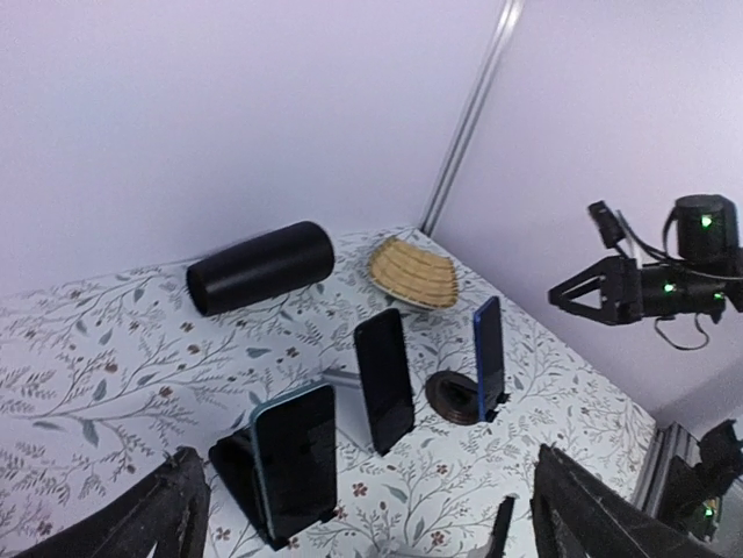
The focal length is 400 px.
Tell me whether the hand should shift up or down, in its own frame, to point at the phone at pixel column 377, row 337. Down
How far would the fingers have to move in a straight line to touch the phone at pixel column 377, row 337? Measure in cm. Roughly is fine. About 29 cm
